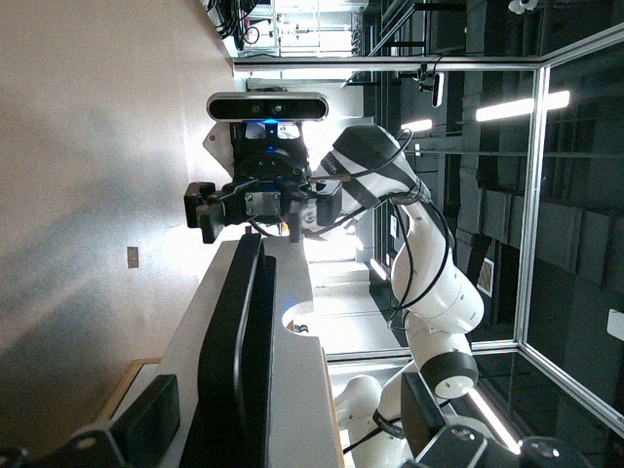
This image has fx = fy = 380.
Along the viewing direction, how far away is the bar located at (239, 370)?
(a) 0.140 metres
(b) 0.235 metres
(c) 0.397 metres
a

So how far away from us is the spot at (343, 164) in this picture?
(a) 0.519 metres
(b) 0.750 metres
a

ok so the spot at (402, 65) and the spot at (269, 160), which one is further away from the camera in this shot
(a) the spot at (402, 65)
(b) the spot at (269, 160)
a

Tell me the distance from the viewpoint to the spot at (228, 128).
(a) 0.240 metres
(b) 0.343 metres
b

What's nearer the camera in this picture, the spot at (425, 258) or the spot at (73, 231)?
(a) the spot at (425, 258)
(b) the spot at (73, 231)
b

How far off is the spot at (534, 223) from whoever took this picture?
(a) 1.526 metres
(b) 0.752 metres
a

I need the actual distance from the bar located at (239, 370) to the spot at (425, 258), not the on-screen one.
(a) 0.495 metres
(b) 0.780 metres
a

